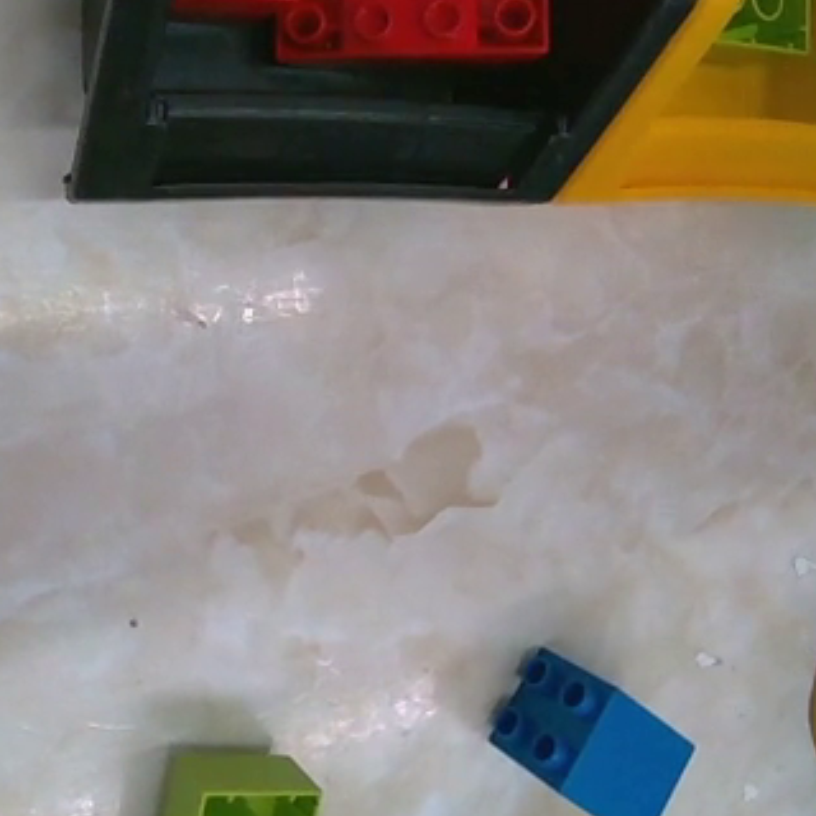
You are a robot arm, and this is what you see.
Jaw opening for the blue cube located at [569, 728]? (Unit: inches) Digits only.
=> 1.2
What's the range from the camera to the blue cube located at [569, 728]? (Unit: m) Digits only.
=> 0.271
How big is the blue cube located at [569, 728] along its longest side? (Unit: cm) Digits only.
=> 4.9
